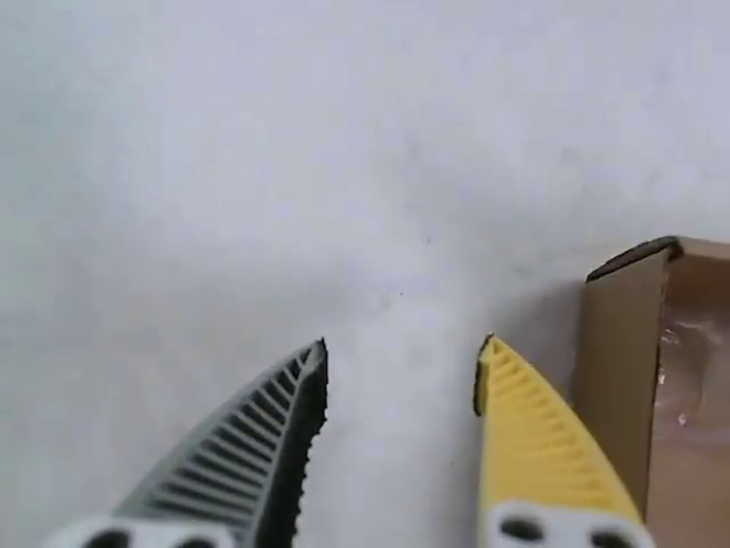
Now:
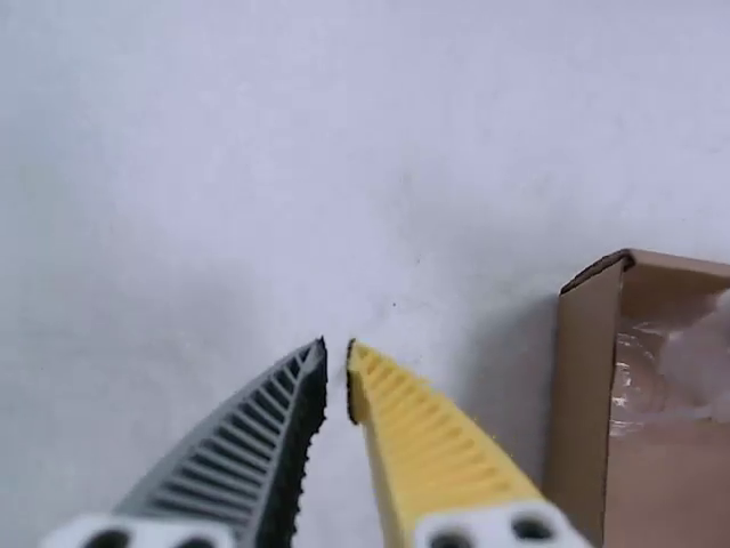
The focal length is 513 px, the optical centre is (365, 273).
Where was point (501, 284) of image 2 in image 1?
[520, 268]
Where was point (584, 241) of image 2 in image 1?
[614, 219]
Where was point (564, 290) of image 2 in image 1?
[591, 277]
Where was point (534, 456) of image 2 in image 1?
hidden
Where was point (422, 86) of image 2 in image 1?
[434, 39]
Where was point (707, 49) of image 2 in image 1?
out of view
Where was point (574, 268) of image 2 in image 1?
[602, 251]
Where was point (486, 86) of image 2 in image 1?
[507, 39]
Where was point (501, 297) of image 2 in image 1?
[519, 283]
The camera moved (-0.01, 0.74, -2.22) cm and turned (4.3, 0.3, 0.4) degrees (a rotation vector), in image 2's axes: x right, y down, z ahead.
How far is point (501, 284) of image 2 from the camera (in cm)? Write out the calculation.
Same point in image 1: (520, 268)
Lens distortion: small
With the camera's turn undone = (520, 268) rotated by (-4.3, -0.3, -0.4) degrees = (517, 305)
Disparity in y = 305 - 284 = 21 px
Pixels from centre = 305 - 273 = 32 px
Depth = (focal length * move down - pixels from centre * move ahead) / disparity = (513 * 0.74 - 32 * (-2.22)) / 21 = (379.62 - (-71.04)) / 21 = 450.66 / 21 = 21.5 cm
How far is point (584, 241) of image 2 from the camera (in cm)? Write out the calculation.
Same point in image 1: (614, 219)
Lens distortion: small
With the camera's turn undone = (614, 219) rotated by (-4.3, -0.3, -0.4) degrees = (609, 256)
Disparity in x = 609 - 584 = 25 px
Pixels from centre = 609 - 365 = 244 px
Depth = (focal length * move right - pixels from centre * move ahead) / disparity = (513 * (-0.01) - 244 * (-2.22)) / 25 = (-5.13 - (-541.68)) / 25 = 536.55 / 25 = 21.5 cm
